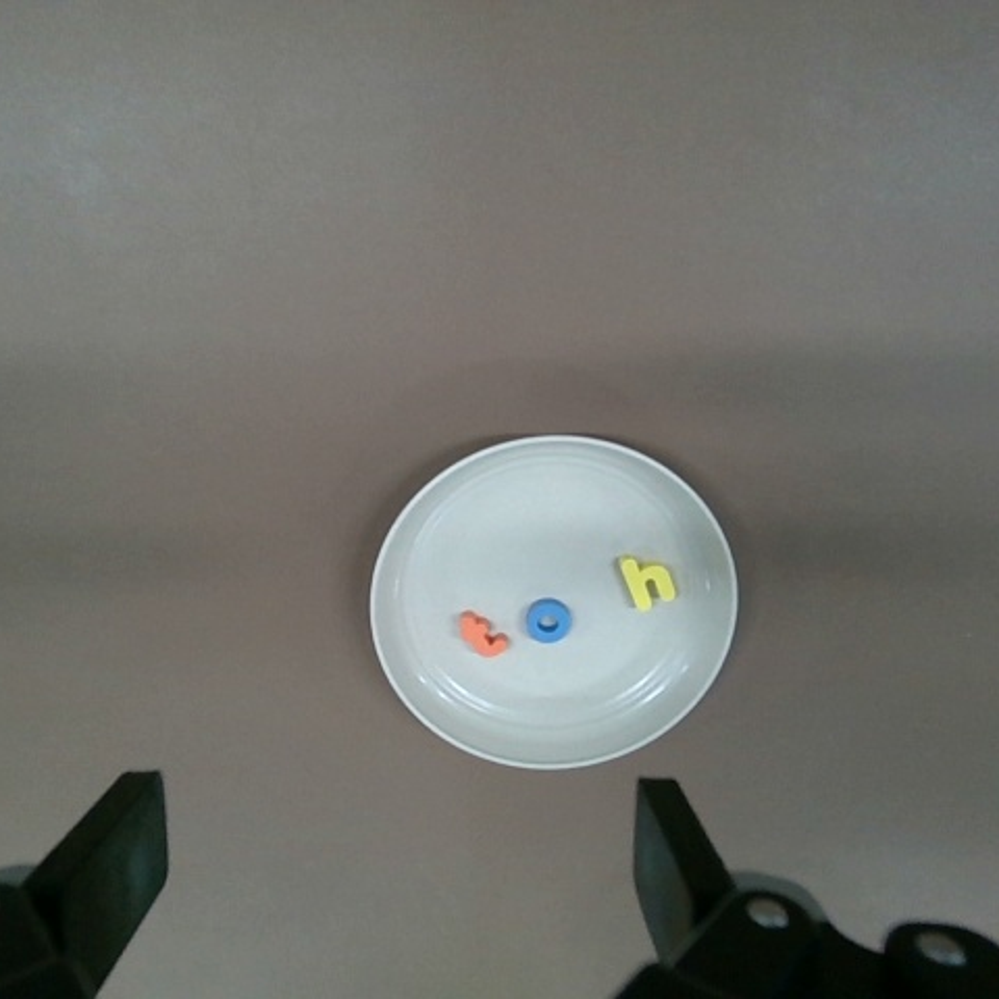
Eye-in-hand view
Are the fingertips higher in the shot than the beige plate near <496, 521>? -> No.
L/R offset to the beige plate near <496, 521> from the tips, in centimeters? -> Right: 3.3 cm.
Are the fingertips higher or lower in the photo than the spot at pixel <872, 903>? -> Higher.
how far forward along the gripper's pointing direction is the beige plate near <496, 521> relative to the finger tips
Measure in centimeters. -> Around 28.4 cm.
